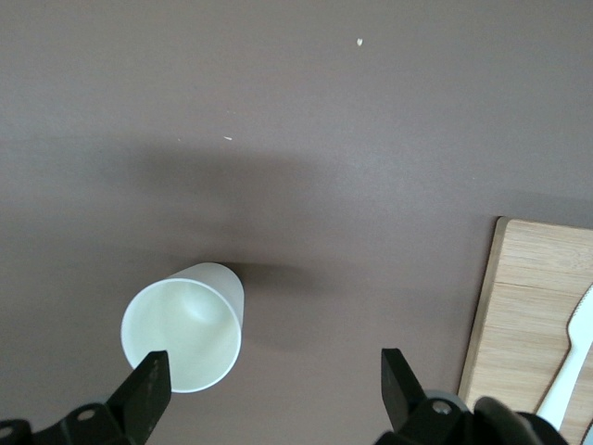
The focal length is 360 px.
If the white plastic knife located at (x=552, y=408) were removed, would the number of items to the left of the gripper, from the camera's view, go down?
no
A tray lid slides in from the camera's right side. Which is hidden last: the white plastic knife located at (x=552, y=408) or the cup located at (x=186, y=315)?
the cup
